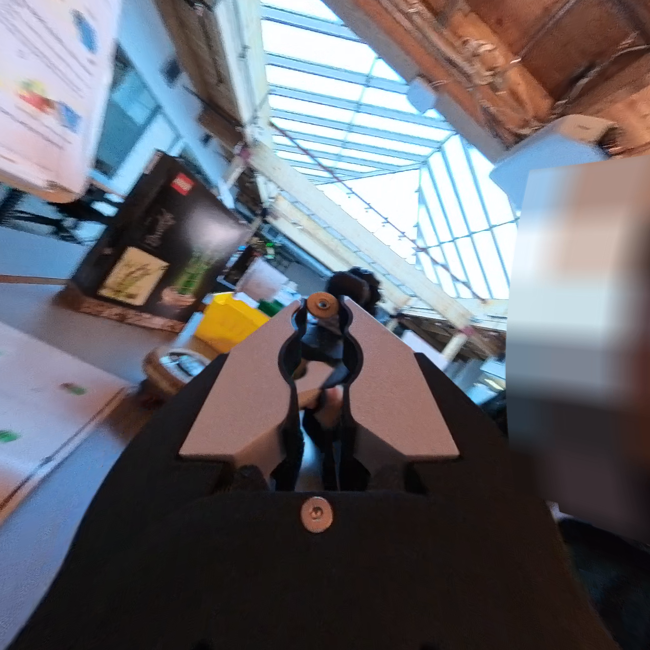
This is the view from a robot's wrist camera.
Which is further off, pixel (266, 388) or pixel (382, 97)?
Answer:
pixel (382, 97)
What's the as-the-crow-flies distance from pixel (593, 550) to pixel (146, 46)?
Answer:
approx. 643.8 cm
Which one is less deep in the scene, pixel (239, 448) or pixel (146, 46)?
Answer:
pixel (239, 448)
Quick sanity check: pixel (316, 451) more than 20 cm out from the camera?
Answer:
yes
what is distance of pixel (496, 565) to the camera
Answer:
approx. 4.4 cm
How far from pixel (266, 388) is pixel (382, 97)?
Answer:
approx. 592.4 cm
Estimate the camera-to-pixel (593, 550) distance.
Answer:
approx. 25.0 cm
